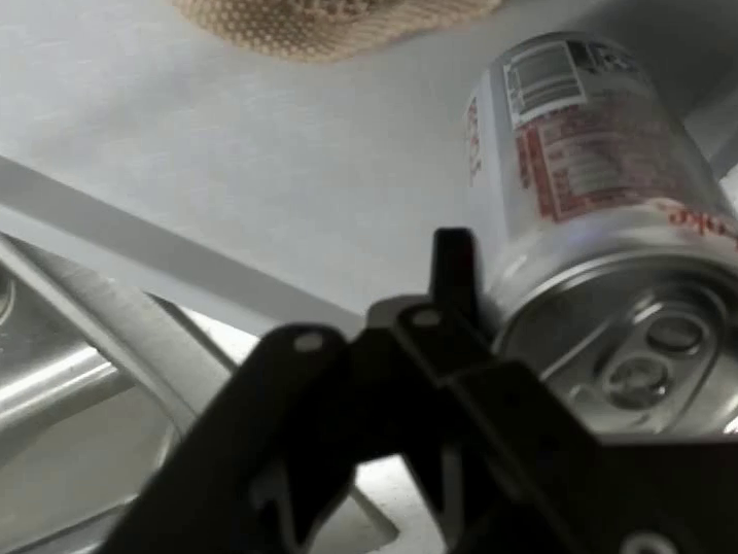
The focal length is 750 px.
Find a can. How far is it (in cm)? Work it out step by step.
Position in the image: (592, 145)
Edge pixels: (493, 331), (718, 183)
Apparent size = sqrt((718 - 493)^2 + (331 - 183)^2) = 269 px
True size: about 5.3 cm
Distance from the camera = focal length * true size / apparent size = 750 * 5.3 / 269 = 14.8 cm
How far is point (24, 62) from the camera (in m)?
0.254
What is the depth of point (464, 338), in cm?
11.6
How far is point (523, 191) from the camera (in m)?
0.148
